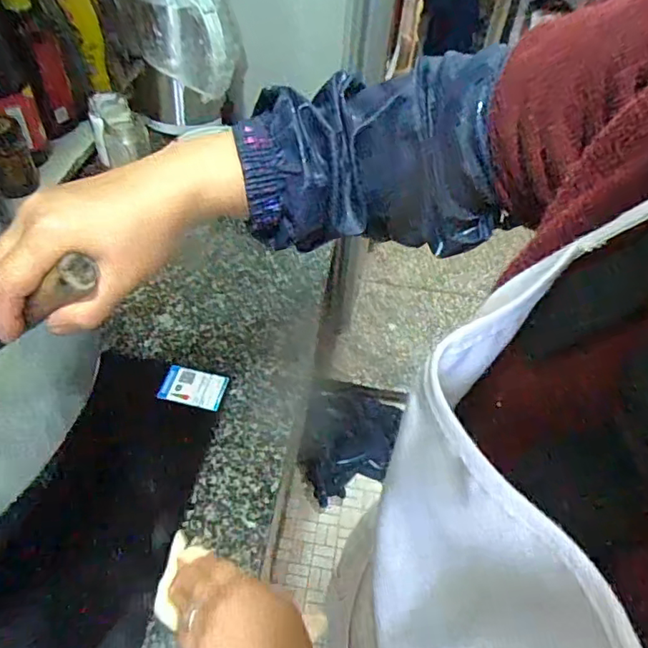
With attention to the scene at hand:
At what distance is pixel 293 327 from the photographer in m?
0.688

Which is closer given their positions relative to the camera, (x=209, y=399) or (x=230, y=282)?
(x=209, y=399)

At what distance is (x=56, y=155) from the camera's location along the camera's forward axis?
0.823 m

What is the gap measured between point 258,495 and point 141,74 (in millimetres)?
678

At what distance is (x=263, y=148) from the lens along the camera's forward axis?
32.9 cm

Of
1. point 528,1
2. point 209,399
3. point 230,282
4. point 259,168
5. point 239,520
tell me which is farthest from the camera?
point 528,1

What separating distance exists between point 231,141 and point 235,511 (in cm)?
35.4

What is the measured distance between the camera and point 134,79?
2.873 ft

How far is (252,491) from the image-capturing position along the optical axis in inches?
21.69

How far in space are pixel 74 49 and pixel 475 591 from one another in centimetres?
90.0

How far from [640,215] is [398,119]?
181 millimetres

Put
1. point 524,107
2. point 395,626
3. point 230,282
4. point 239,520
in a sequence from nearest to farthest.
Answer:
point 395,626 < point 524,107 < point 239,520 < point 230,282

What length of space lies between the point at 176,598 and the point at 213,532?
0.065 m

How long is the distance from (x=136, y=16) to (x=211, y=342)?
0.518 meters

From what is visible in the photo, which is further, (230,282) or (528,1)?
(528,1)

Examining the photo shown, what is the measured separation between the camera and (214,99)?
88.6 centimetres

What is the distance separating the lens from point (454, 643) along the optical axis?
0.624ft

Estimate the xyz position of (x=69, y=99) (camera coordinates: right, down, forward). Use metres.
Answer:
(-0.378, -0.334, 0.832)

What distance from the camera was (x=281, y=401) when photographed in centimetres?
62.5

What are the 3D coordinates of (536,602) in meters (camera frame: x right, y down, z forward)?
(0.060, 0.079, 0.158)

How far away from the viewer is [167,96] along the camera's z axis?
89.2cm

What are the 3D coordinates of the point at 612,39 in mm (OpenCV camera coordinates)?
(127, -125, 247)

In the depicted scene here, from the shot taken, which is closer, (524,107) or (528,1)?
(524,107)
